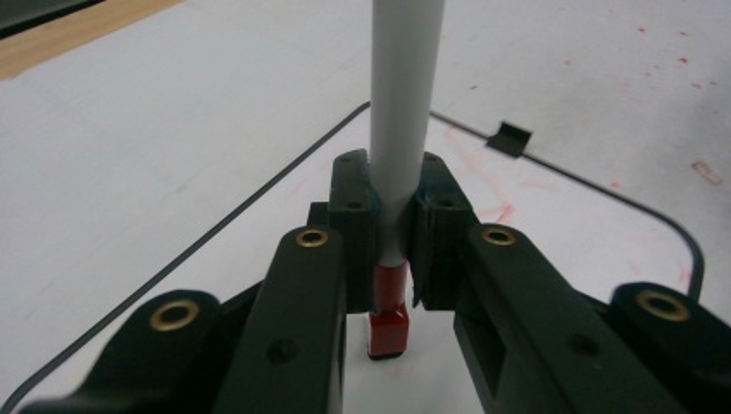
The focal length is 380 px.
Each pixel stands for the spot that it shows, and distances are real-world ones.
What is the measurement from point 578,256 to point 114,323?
6.66 inches

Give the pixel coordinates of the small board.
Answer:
(533,233)

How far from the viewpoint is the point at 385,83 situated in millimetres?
69

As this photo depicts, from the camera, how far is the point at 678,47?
24.4cm

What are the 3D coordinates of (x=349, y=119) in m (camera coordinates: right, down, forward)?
(-0.009, -0.045, 0.191)

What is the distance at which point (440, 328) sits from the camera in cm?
12.5

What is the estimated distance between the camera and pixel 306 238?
2.98 inches

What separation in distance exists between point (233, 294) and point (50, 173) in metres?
0.119

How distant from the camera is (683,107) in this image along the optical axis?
0.674 feet

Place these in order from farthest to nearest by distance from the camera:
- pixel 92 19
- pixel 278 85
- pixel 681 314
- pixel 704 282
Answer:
pixel 92 19 > pixel 278 85 > pixel 704 282 > pixel 681 314

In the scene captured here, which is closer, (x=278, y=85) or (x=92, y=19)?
(x=278, y=85)

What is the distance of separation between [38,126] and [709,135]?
1.143 feet

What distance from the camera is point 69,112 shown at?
201mm

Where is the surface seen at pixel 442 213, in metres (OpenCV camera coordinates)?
(0.016, 0.001, 0.078)

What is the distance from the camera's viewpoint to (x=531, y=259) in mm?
68

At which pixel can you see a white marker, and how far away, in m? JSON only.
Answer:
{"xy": [406, 104], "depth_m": 0.070}

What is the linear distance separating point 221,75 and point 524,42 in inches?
7.76

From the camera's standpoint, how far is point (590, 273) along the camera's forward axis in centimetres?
13.8

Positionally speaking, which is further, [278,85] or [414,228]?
[278,85]
